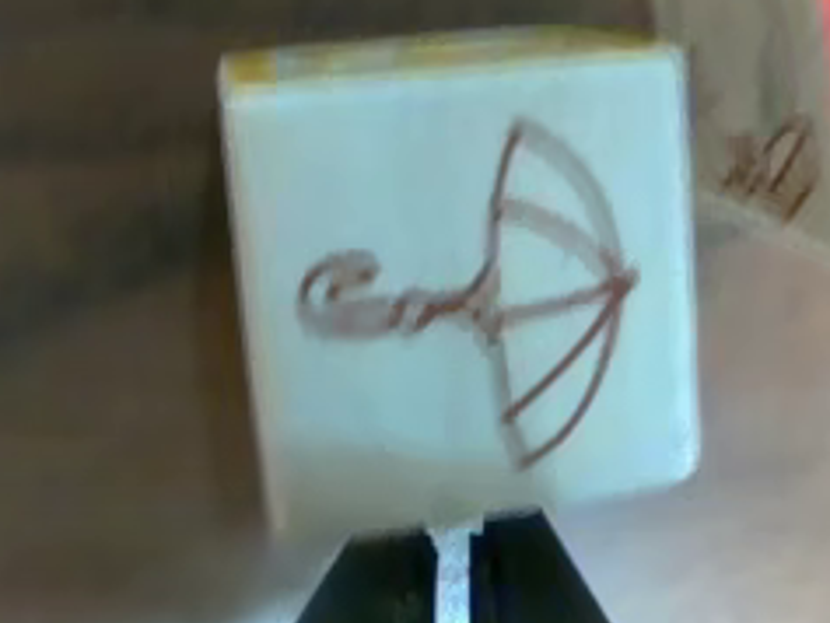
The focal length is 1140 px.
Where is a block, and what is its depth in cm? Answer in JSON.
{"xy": [457, 166], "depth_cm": 7.3}
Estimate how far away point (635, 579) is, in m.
0.114
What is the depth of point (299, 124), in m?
0.071
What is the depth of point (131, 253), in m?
0.098
